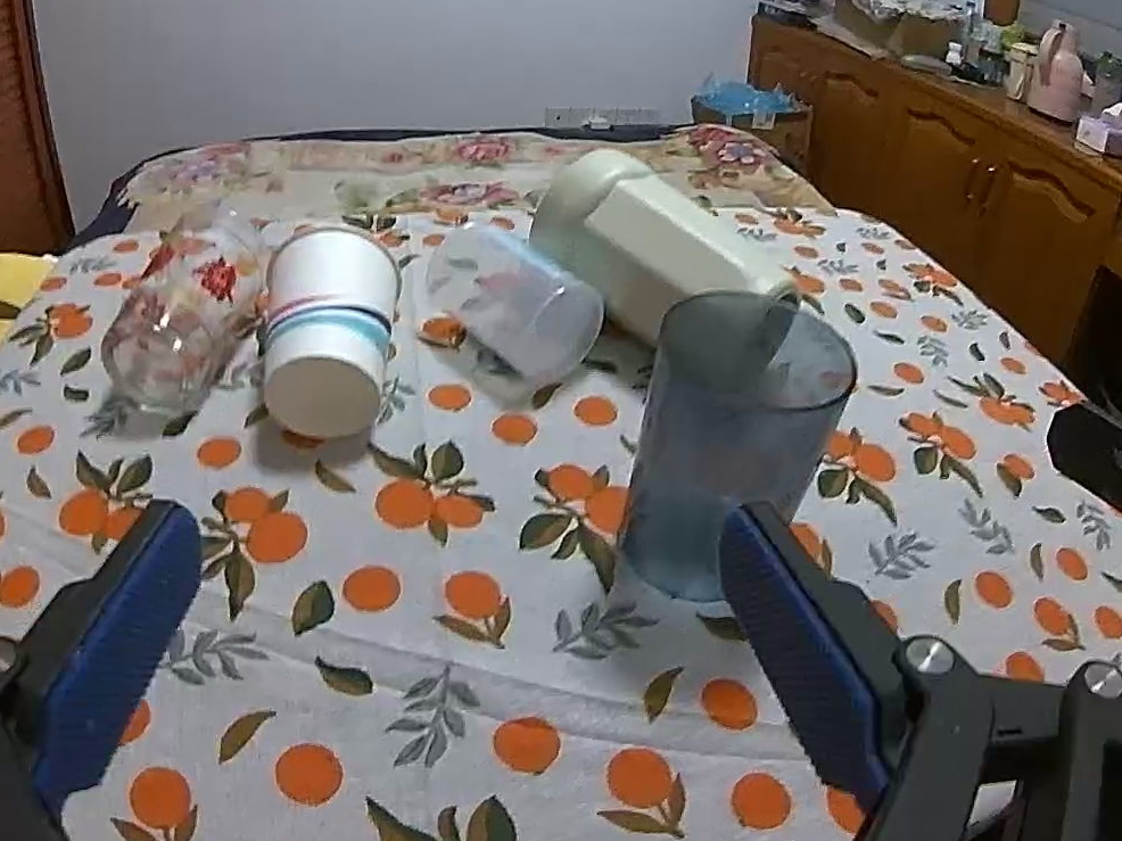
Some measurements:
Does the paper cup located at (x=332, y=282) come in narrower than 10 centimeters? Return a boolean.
True
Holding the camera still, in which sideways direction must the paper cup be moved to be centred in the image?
Right
